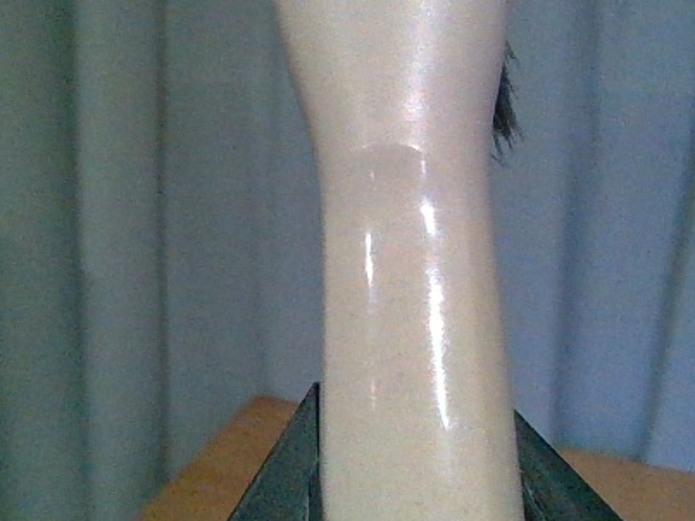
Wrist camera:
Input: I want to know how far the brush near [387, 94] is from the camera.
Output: Its depth is about 8.8 centimetres.
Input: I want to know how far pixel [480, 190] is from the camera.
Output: Its depth is about 8.8 centimetres.
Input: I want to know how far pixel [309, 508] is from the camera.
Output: Its depth is about 7.5 centimetres.
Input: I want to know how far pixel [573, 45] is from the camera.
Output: Its depth is about 58.3 centimetres.
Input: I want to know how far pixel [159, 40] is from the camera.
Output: Its depth is about 64.7 centimetres.
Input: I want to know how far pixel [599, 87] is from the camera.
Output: Its depth is about 59.1 centimetres.
